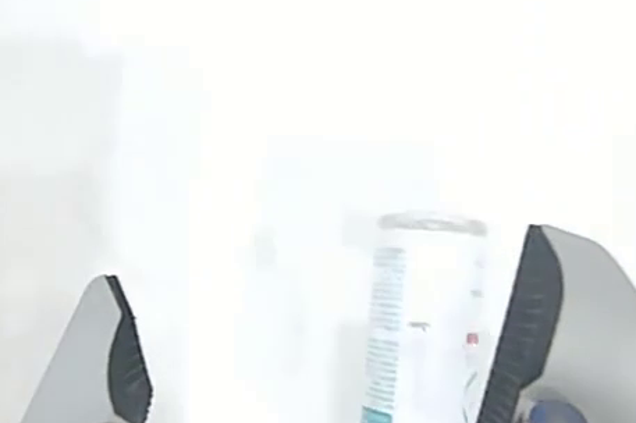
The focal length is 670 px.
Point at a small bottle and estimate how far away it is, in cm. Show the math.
Pixel: (416, 374)
Opposite edges: (362, 375), (467, 386)
Apparent size = √((467 − 362)² + (386 − 375)²) = 106 px
Real size ≈ 3.6 cm
Depth = focal length × real size / apparent size = 670 × 3.6 / 106 = 22.8 cm
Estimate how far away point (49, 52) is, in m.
0.29
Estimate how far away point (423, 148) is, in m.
0.26
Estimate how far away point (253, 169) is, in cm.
27.0
